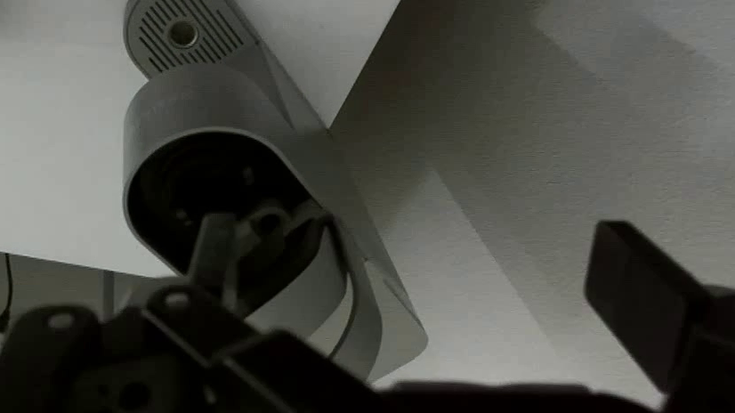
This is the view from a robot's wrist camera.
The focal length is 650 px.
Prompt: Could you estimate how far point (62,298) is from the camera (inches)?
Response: roughly 47.0 in

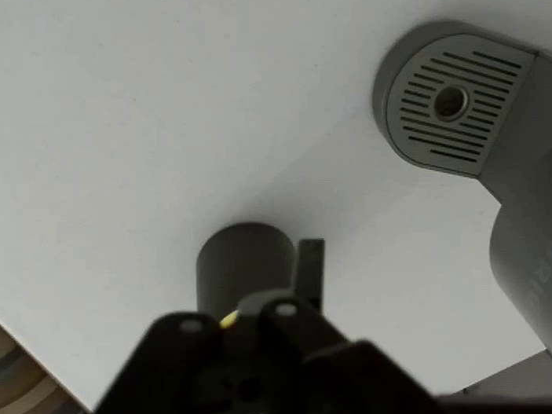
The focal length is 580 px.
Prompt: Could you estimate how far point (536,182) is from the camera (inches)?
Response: roughly 9.8 in

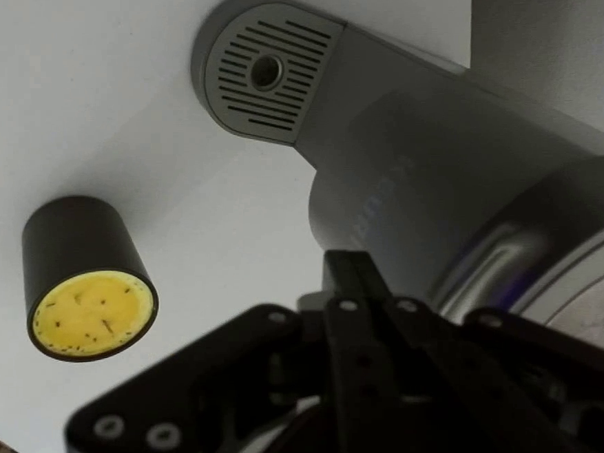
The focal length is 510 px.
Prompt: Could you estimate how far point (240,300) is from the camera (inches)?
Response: roughly 22.7 in

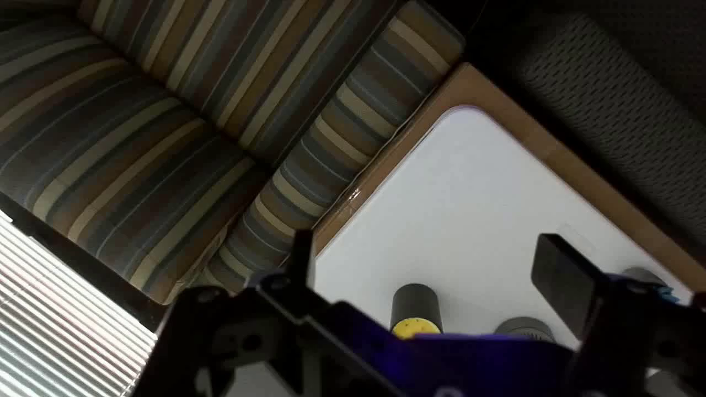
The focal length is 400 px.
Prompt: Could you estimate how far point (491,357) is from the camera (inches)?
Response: roughly 3.5 in

